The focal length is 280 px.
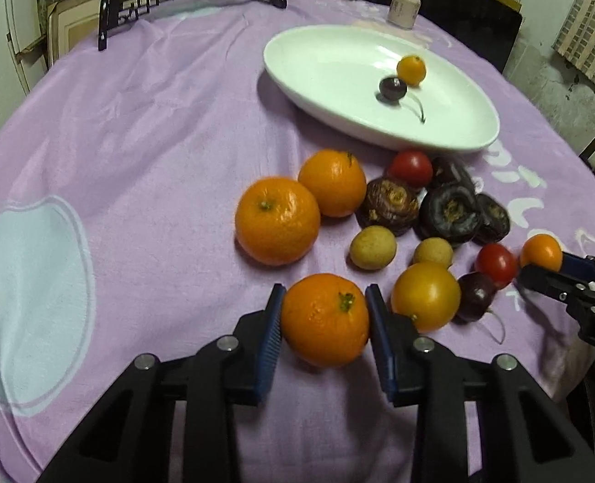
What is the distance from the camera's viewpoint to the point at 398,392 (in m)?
0.062

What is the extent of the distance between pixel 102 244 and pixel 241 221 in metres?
0.091

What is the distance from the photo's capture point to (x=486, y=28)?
88.4 centimetres

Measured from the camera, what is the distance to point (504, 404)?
0.046m

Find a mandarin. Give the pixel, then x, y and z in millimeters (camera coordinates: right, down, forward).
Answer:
(327, 320), at (10, 28, 96)

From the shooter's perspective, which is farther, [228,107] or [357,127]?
[228,107]

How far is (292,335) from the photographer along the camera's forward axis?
100 millimetres

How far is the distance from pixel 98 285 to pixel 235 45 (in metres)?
0.318

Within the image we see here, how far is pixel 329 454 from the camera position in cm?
9.7

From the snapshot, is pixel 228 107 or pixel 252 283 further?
pixel 228 107

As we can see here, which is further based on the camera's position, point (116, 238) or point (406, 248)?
point (406, 248)

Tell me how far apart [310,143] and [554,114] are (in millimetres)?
1629

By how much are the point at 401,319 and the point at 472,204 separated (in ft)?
0.368

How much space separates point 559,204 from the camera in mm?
208

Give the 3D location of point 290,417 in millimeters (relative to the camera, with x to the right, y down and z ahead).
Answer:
(-5, 78, 107)

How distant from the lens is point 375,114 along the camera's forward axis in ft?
0.752

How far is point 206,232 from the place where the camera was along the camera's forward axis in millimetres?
154

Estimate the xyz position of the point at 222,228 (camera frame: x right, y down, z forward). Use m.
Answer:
(-0.043, -0.007, 0.156)
